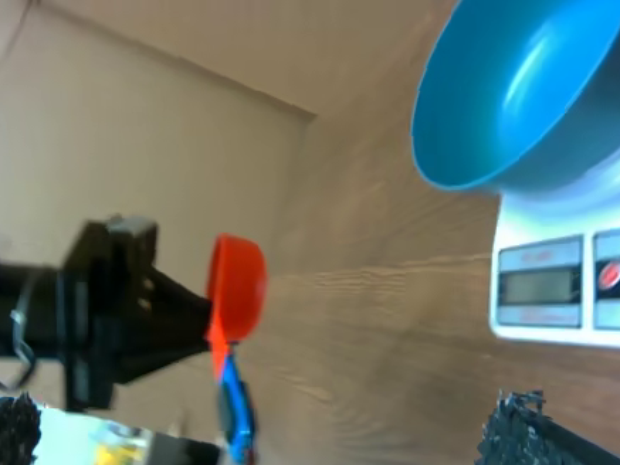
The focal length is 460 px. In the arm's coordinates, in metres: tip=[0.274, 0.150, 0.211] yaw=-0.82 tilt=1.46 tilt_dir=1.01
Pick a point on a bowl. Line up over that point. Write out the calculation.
Bowl: at (524, 92)
Spot straight below the gripper: right of the image
Offset right in the image ~ 0.039 m (measured parallel to the ground, though from here the point appears left of the landing spot)
Offset up in the image ~ 0.272 m
Image right, in the arm's axes = (cos(yaw), sin(yaw)) = (cos(-0.82), sin(-0.82)) = (0.682, -0.731)
Image up, in the arm's axes = (-sin(yaw), cos(yaw)) = (0.731, 0.682)
Move = offset right * image right + offset up * image up = 0.039 * (0.682, -0.731) + 0.272 * (0.731, 0.682) = (0.225, 0.157) m
New position = tip + move = (0.274, 0.150) + (0.225, 0.157) = (0.499, 0.307) m
Length of the move = sqrt(0.225**2 + 0.157**2) = 0.274 m
Lined up to begin with (within 0.02 m)? 0.274 >= 0.02, so no
